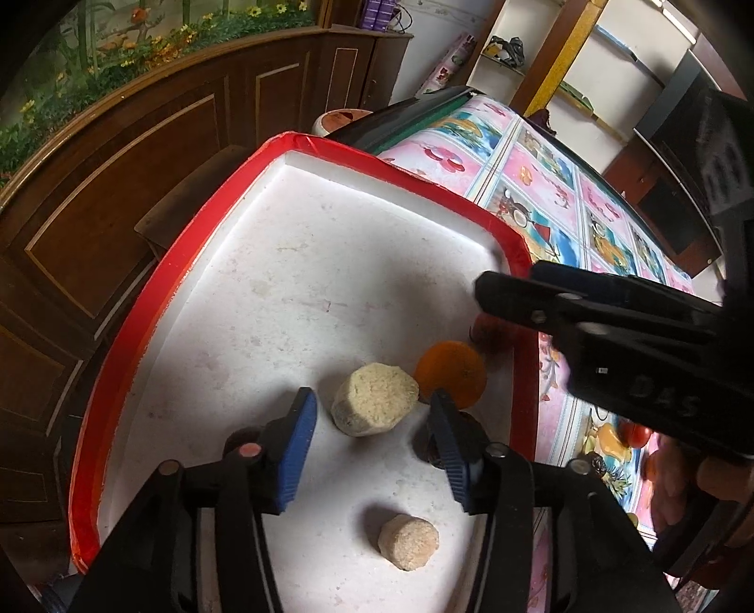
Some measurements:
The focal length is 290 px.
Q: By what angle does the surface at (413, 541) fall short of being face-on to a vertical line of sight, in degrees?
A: 1°
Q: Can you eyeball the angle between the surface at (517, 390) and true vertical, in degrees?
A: 16°
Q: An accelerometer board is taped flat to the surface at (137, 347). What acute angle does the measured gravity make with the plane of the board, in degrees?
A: 10°
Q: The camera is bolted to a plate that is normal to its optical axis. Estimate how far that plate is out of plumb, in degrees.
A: 59°
